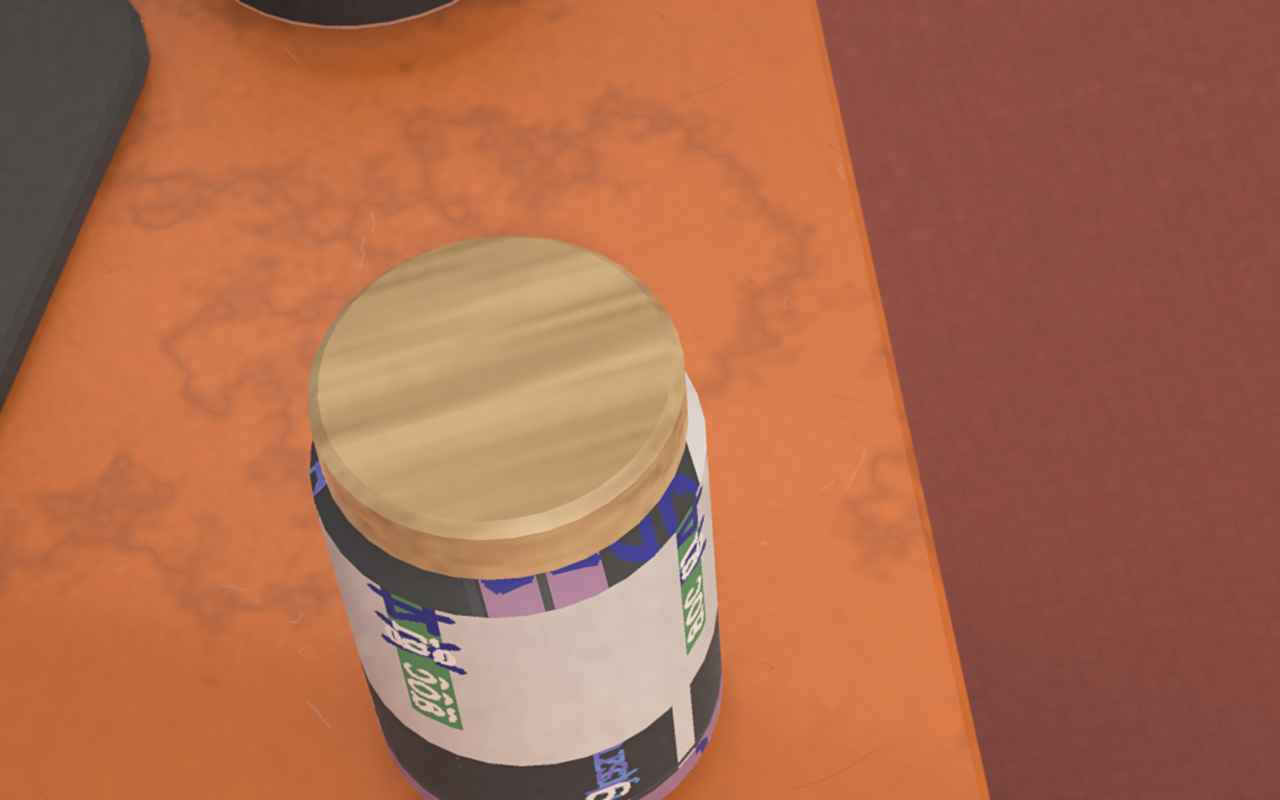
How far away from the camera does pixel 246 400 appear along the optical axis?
0.523 m

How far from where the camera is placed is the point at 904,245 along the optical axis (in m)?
1.351

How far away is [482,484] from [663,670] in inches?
2.35

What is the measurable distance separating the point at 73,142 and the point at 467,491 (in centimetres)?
21.1

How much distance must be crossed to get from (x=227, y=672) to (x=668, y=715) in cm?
9.6

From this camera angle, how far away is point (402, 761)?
45.5cm

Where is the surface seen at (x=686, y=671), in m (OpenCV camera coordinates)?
(0.008, 0.046, 0.433)

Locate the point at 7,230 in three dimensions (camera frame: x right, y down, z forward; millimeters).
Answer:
(-134, -36, 541)

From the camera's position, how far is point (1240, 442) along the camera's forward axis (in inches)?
49.74

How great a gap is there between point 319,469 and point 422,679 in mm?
39

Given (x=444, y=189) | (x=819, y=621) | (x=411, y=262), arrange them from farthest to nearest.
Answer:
(x=444, y=189) > (x=819, y=621) > (x=411, y=262)

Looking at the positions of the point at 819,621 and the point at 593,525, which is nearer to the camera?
the point at 593,525

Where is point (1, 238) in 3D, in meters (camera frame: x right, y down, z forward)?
(-0.135, -0.034, 0.540)

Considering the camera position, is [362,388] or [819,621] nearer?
[362,388]

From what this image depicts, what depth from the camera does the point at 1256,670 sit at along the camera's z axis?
1.187 m

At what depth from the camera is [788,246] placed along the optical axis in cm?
53.9

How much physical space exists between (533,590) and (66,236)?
7.74 inches

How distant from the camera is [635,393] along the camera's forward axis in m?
0.391

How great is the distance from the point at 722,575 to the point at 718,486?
0.021 m

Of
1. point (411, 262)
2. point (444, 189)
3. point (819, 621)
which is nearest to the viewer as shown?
point (411, 262)

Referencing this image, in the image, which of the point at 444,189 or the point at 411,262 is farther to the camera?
the point at 444,189

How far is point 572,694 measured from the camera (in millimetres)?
414

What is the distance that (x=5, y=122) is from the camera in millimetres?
560
